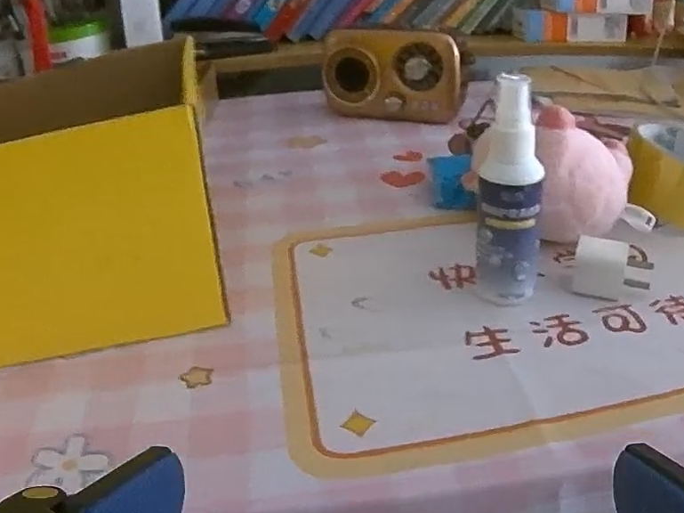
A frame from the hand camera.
> Depth check: which is nearer the camera, the yellow tape roll or the spray bottle seen at (510, 175)?
The spray bottle is closer to the camera.
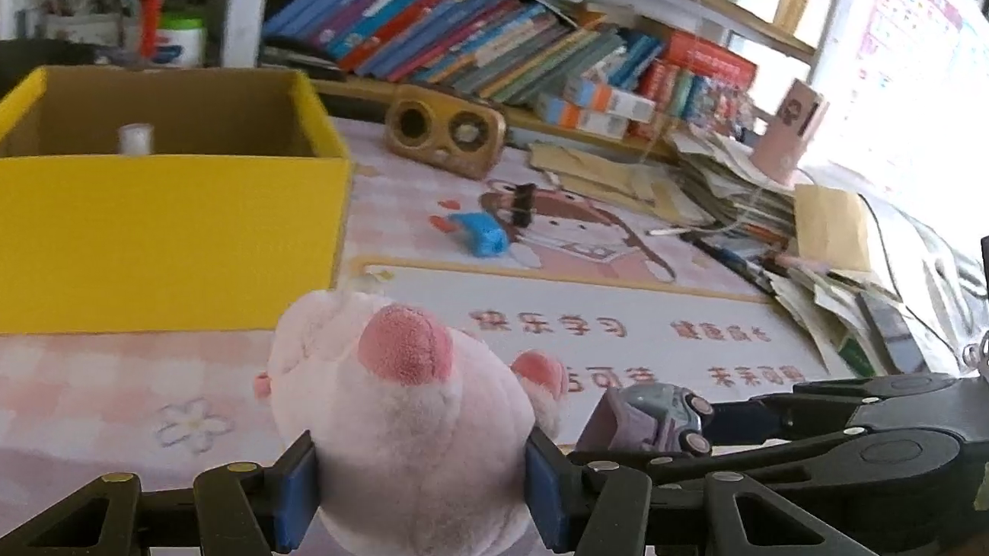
> Depth check: which is nearer the camera, the cardboard box seen at (210, 233) or the wooden speaker?
The cardboard box is closer to the camera.
